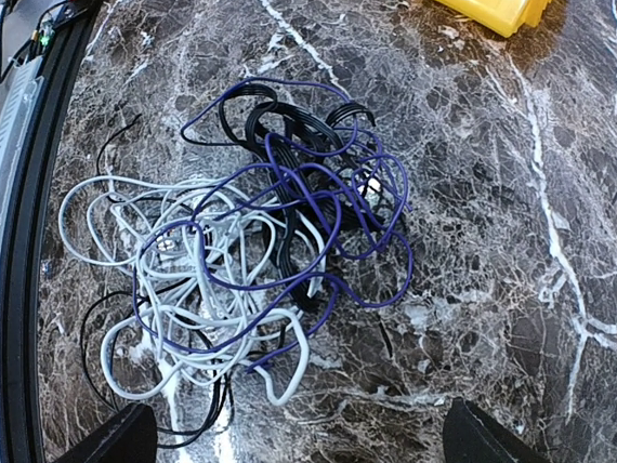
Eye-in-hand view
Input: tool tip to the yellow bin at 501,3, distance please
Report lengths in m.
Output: 0.248 meters.
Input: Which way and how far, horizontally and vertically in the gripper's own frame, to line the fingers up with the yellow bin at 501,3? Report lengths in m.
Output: Right: 0.125 meters, up: 0.144 meters.
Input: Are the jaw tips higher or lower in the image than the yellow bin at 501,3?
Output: Lower.
